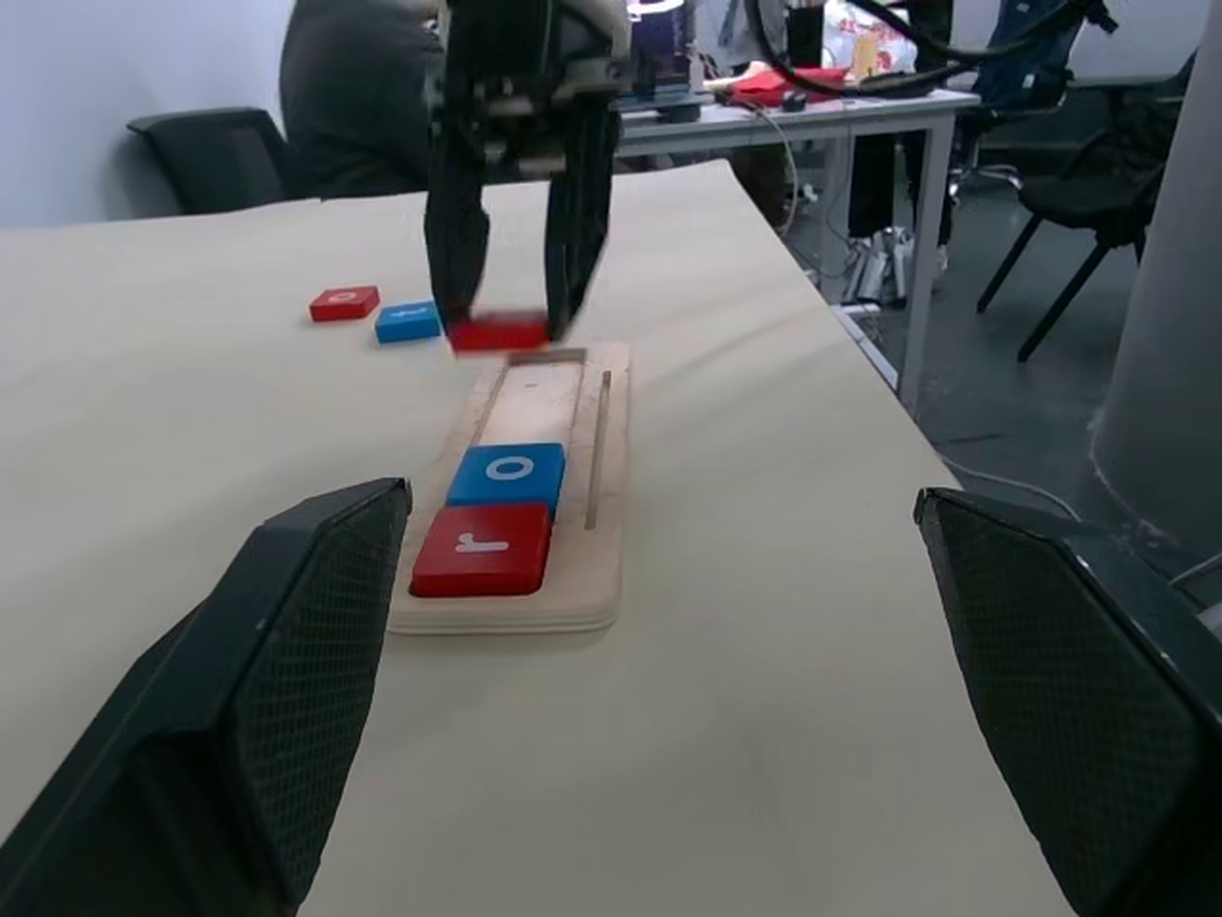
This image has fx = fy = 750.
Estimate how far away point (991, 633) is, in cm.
8.2
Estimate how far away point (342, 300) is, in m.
0.408
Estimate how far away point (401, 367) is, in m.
0.326
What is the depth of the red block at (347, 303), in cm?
39.7
